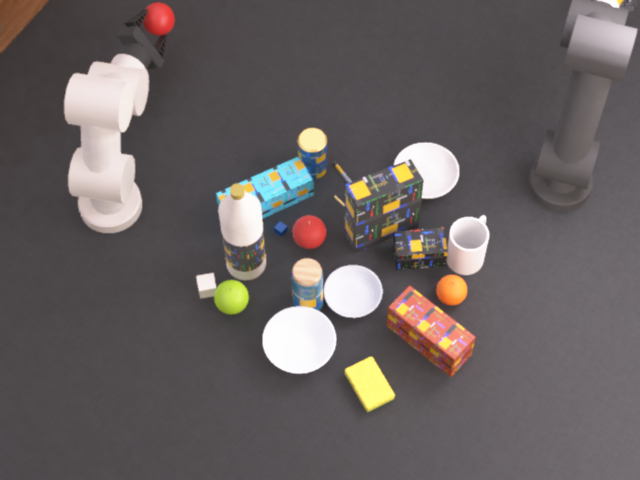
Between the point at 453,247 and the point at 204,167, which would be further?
the point at 204,167

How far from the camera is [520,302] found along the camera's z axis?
2.780 m

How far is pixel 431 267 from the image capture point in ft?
9.267

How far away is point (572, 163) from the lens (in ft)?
9.097

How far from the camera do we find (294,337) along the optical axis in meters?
2.739

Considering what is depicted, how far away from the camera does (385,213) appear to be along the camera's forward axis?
2.747 m

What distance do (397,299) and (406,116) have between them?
1.781 ft

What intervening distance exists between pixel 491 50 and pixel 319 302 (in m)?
0.828

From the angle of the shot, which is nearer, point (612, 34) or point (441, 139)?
point (612, 34)

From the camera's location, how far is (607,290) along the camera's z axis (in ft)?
9.164

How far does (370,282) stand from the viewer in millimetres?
2794

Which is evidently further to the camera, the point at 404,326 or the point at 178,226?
the point at 178,226

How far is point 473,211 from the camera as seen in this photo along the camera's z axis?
2895 mm

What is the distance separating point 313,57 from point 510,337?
869 millimetres

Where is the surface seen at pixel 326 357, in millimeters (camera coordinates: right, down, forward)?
(14, 249, 2689)

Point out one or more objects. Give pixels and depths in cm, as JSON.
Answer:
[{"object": "box", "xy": [382, 205], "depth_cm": 271.0}, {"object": "sponge", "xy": [369, 384], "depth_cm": 266.1}]

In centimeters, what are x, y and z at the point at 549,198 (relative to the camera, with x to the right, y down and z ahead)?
(51.9, -9.4, 286.9)

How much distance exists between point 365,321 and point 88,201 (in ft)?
2.254
